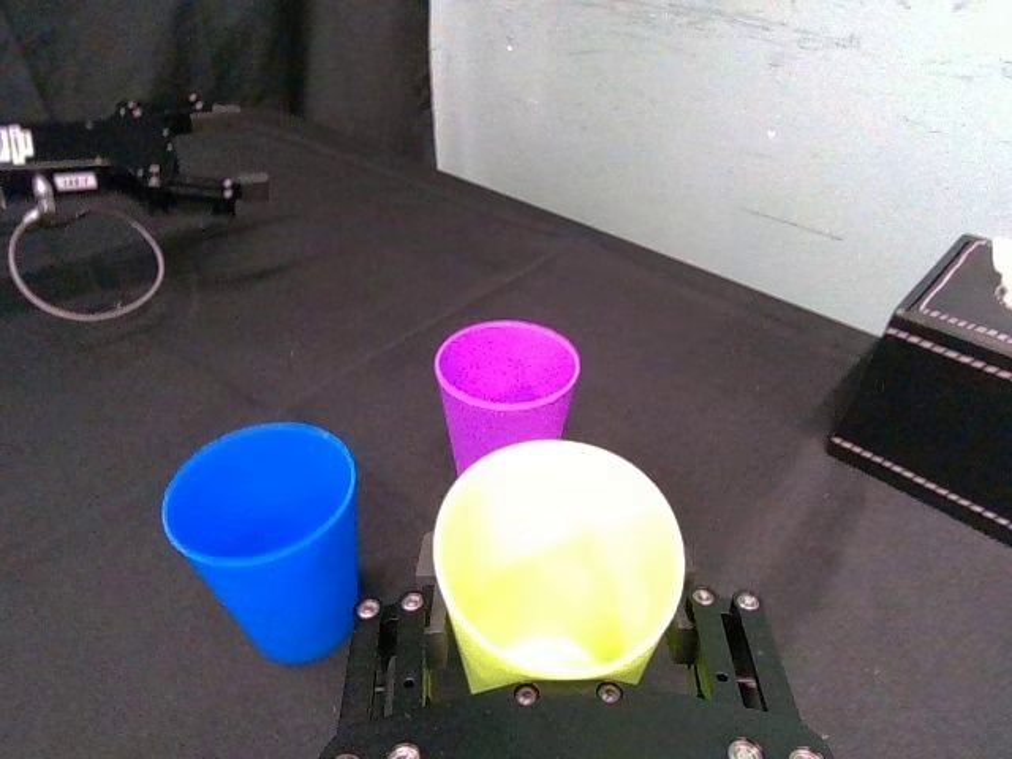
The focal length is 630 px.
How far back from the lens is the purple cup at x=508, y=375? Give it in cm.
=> Looks like 31.8 cm.
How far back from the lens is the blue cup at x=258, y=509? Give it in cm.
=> Looks like 25.7 cm.
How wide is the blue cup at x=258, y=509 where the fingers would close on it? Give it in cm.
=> Probably around 6.0 cm.
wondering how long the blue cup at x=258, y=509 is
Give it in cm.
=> Estimated 8.7 cm.
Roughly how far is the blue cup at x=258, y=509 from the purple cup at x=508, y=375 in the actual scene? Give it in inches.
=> roughly 5.2 in
